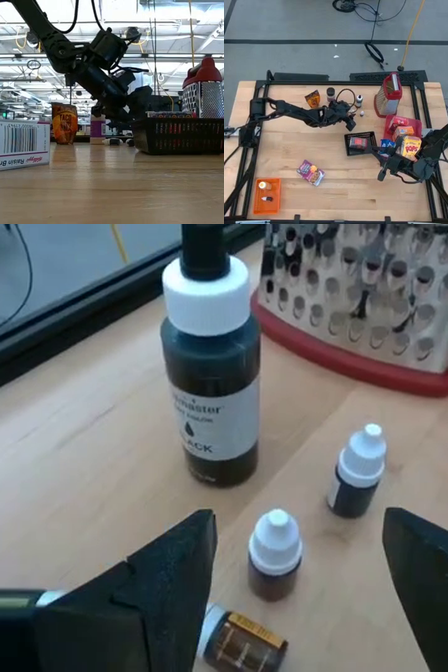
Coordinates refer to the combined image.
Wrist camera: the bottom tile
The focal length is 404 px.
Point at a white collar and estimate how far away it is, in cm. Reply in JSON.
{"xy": [207, 306], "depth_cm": 11.9}
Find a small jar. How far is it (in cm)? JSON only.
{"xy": [236, 642], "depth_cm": 12.8}
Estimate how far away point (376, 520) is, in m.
0.176
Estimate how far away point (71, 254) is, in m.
2.111
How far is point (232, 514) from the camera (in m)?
0.177
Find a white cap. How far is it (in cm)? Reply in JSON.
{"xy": [275, 554], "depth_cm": 12.7}
